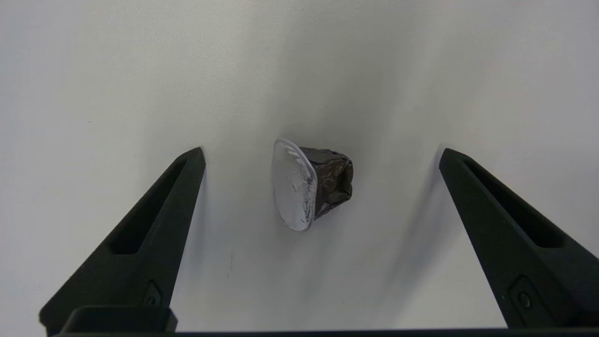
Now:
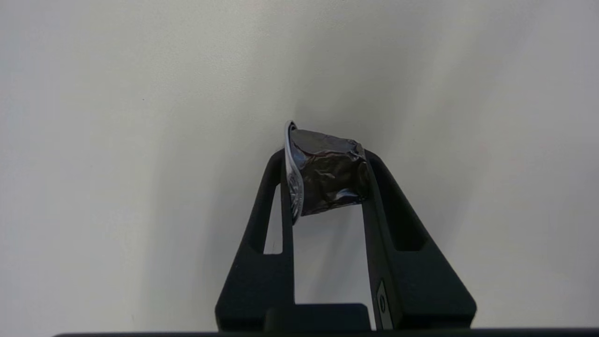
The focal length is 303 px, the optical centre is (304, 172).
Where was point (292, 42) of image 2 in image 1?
[230, 63]
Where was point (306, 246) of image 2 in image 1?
[264, 256]
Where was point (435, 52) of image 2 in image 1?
[370, 67]
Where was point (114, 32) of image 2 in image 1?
[53, 57]
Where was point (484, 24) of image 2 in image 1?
[415, 40]
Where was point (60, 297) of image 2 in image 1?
[23, 316]
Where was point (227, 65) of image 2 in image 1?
[169, 86]
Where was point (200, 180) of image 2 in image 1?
hidden
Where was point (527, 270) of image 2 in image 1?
[479, 269]
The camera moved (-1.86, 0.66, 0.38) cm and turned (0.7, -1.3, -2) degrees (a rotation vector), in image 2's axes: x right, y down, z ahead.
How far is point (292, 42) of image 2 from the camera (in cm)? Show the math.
In image 1: (230, 63)
Lens distortion: small
With the camera's turn undone = (230, 63) rotated by (-0.7, 1.3, 2) degrees = (241, 65)
Shift in x = 241 - 292 = -51 px
Pixels from centre = 241 - 304 = -63 px
Depth = (focal length · move right - pixels from centre · move ahead) / shift = (303 · (-1.86) - (-63) · 0.38) / (-51) = (-563.58 - (-23.94)) / (-51) = -539.64 / (-51) = 10.6 cm
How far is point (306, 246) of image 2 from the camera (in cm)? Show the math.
In image 1: (264, 256)
Lens distortion: small
With the camera's turn undone = (264, 256) rotated by (-0.7, 1.3, 2) degrees = (268, 258)
Shift in x = 268 - 306 = -38 px
Pixels from centre = 268 - 304 = -36 px
Depth = (focal length · move right - pixels from centre · move ahead) / shift = (303 · (-1.86) - (-36) · 0.38) / (-38) = (-563.58 - (-13.68)) / (-38) = -549.9 / (-38) = 14.5 cm
